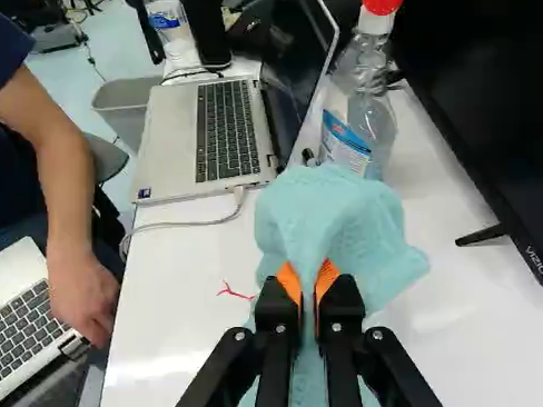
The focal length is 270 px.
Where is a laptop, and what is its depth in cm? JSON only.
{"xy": [221, 133], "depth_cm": 47.2}
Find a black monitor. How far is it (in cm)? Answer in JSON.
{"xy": [523, 41], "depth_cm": 27.3}
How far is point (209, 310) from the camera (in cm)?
31.8
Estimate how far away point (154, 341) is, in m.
0.30
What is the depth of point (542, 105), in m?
0.27
